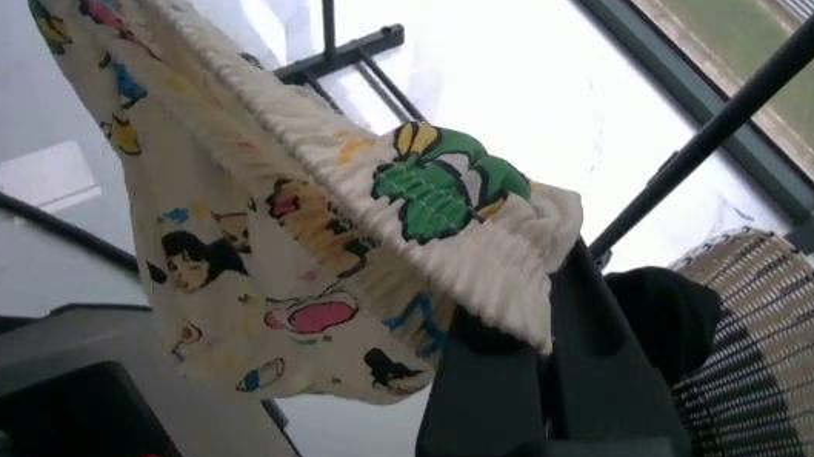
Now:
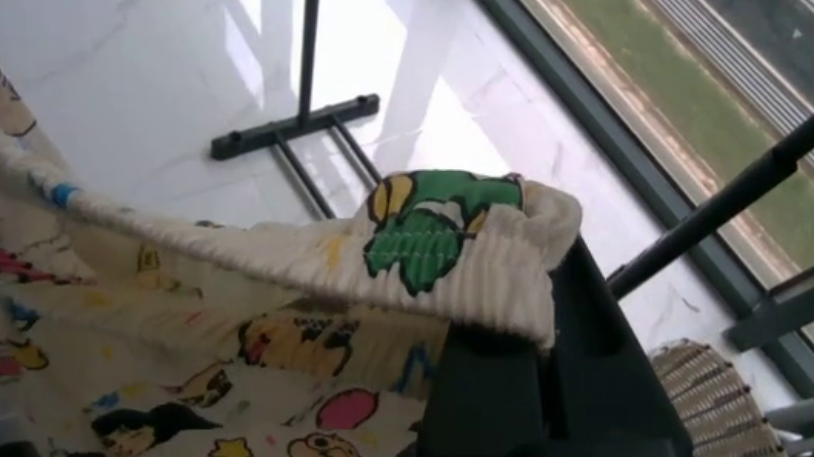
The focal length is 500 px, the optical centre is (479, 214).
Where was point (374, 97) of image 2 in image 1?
[398, 27]
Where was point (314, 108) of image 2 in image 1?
[339, 43]
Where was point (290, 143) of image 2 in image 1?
[320, 82]
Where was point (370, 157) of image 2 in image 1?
[401, 89]
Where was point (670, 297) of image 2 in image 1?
[720, 208]
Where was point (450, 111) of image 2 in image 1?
[477, 36]
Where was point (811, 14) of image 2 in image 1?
out of view
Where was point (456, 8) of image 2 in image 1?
out of view
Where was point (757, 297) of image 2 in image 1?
out of view
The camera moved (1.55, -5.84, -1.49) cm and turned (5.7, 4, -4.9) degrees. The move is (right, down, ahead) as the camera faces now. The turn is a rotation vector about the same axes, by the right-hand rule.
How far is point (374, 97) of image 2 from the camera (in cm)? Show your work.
In image 1: (398, 27)
Lens distortion: small
Corrected for the turn = (398, 27) rotated by (-5.7, -4, 4.9) degrees = (379, 72)
Parallax in y = 72 - 97 = -25 px
Pixels from centre = 72 - 214 = -142 px
Depth = (focal length × move down - pixels from centre × move ahead) / parallax = (500 × (-5.84) - (-142) × (-1.49)) / (-25) = (-2920 - 211.58) / (-25) = -3131.58 / (-25) = 125.3 cm
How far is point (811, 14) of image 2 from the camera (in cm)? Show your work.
In image 1: out of view, so can't triangulate
Depth by eye ≈ 99.9 cm
